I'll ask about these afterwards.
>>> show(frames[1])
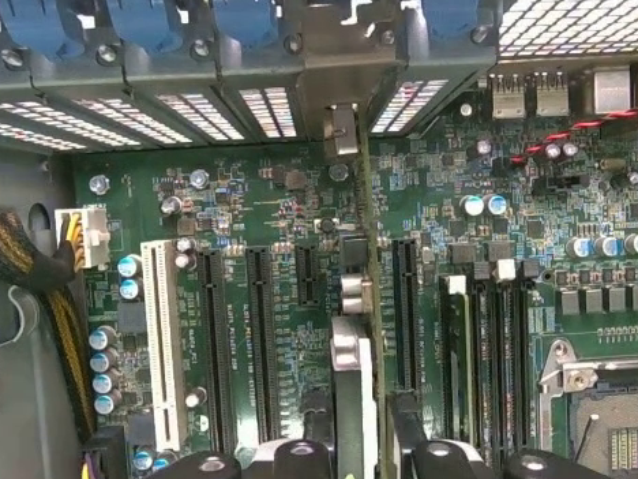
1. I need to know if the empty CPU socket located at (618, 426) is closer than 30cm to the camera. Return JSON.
{"value": true}
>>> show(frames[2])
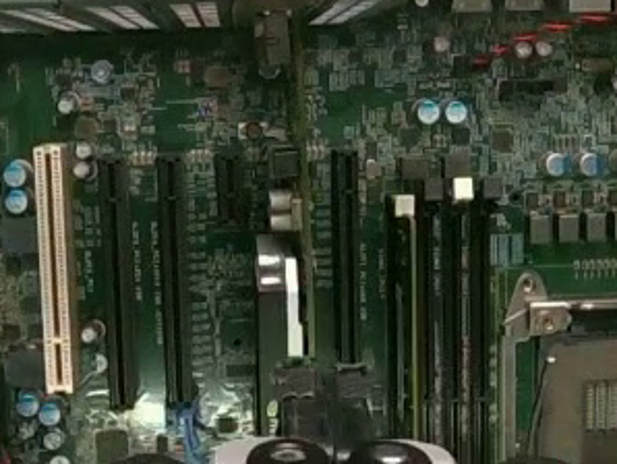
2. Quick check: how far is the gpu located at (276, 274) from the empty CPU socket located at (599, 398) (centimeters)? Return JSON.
{"value_cm": 15.4}
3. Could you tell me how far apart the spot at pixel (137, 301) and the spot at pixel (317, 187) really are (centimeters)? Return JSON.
{"value_cm": 7.6}
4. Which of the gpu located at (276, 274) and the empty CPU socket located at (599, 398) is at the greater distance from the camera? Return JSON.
{"value": "empty CPU socket"}
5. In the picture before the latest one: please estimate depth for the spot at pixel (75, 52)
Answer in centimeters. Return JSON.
{"value_cm": 11.4}
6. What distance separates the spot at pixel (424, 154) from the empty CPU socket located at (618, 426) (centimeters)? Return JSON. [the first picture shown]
{"value_cm": 14.7}
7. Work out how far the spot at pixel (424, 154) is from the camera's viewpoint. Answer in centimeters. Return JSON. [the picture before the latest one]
{"value_cm": 22.7}
